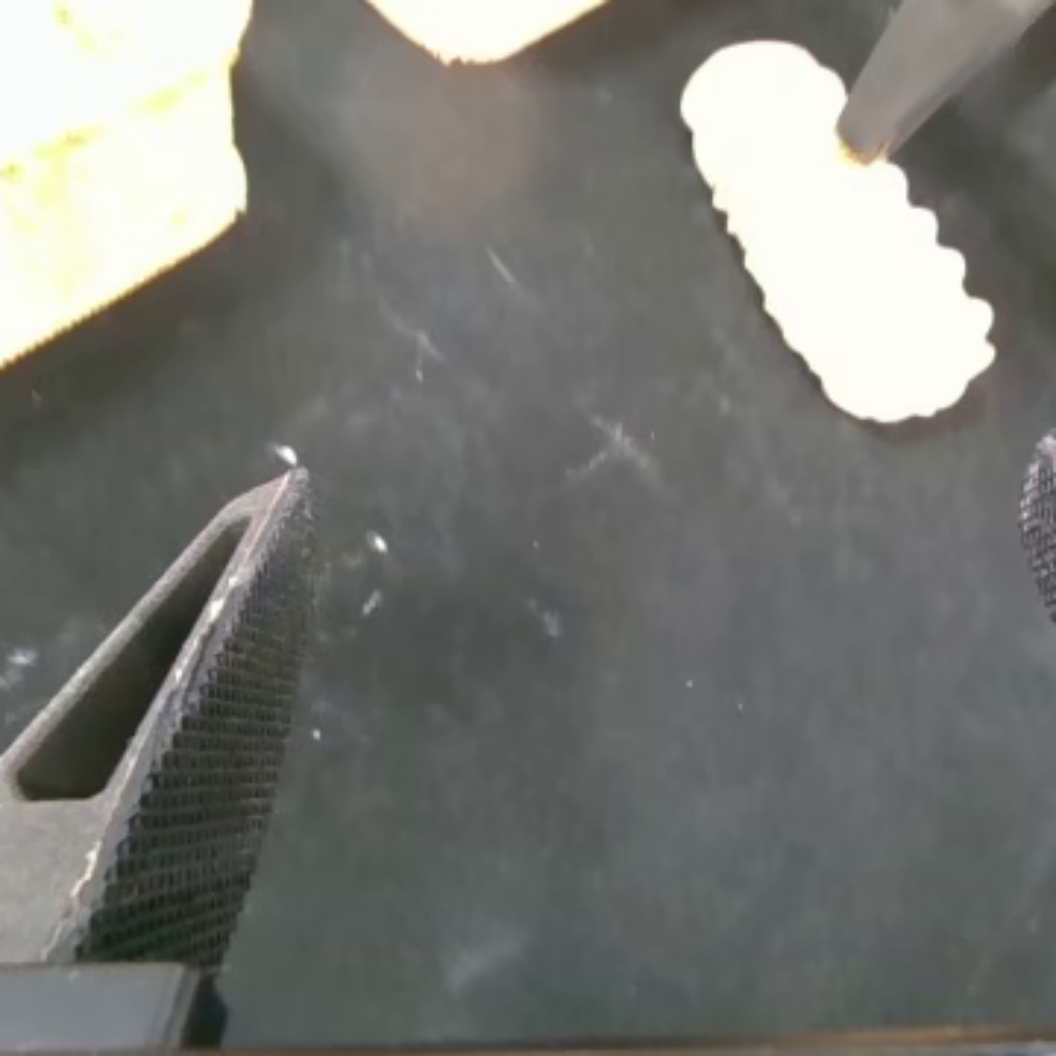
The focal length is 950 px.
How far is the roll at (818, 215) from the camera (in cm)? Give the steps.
Real size ≈ 14.9 cm
Opposite edges: (712, 57), (945, 406)
Size in pixels = √((945 − 712)² + (406 − 57)²) = 420 px
Distance from the camera = focal length × real size ÷ size in pixels = 950 × 14.9 ÷ 420 = 33.7 cm
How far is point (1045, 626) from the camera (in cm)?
30.5
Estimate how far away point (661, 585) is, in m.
0.270
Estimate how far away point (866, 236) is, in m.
0.311
